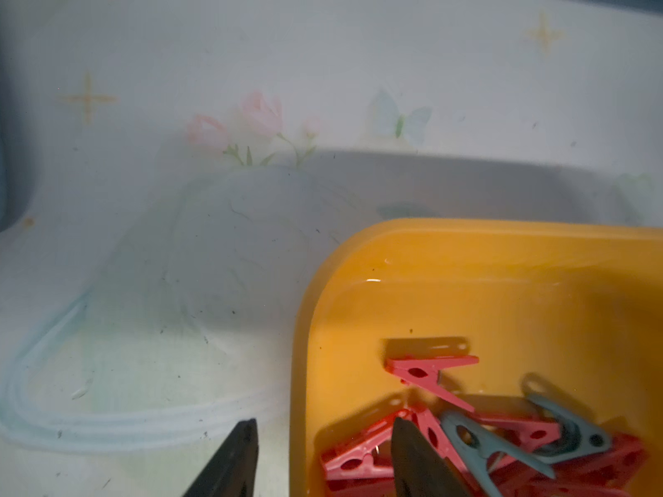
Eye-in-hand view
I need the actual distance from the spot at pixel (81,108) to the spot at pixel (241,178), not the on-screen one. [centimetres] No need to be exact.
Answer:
Somewhere around 10 centimetres.
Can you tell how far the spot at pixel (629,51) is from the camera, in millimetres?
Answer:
The camera is 249 millimetres from the spot at pixel (629,51).
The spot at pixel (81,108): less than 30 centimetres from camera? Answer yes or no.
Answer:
yes
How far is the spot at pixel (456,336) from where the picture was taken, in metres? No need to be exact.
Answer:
Estimated at 0.18 metres.
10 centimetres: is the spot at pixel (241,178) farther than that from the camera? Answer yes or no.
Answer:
yes
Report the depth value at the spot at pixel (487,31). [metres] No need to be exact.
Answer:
Depth: 0.23 metres.
